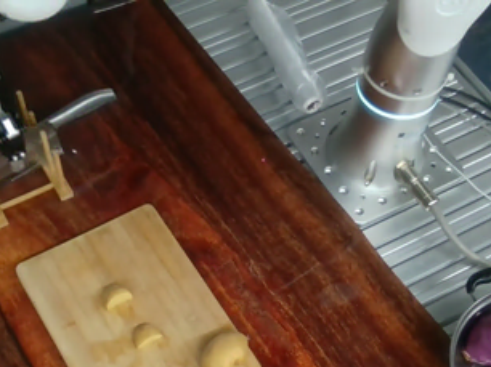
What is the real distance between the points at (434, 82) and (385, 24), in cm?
11.1
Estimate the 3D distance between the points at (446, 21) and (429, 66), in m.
0.081
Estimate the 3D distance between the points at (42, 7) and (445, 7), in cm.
47.7
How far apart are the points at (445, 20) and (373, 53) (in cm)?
12.9
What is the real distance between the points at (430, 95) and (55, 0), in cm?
54.9
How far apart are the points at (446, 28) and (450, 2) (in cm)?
4.3
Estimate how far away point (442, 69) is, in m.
1.007
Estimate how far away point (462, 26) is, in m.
0.933
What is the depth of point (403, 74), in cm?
100.7
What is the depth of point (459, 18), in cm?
91.5
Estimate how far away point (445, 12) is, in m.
0.902
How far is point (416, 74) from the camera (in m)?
1.003
